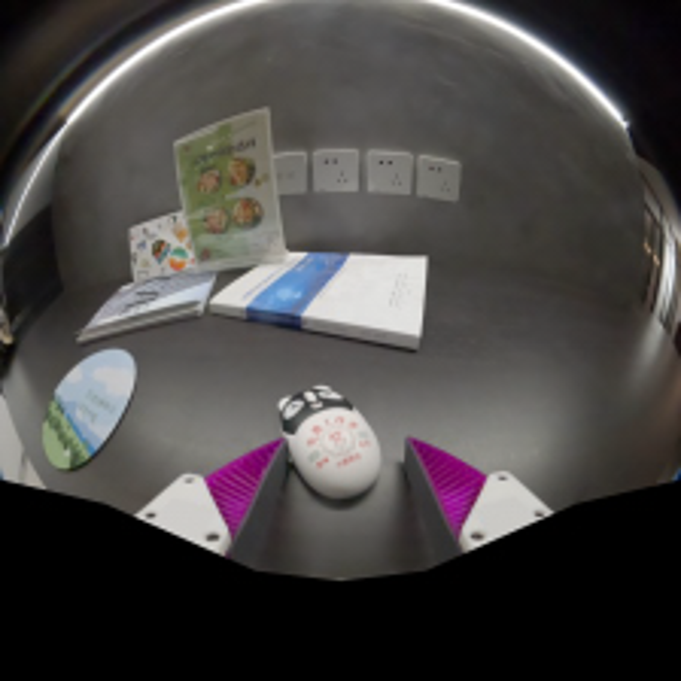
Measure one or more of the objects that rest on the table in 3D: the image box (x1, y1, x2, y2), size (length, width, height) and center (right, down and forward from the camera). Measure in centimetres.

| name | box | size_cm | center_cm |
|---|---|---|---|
| white panda computer mouse | [280, 386, 380, 499] | [7.8, 5.1, 4.8] | [-0.9, 7.5, 17.2] |

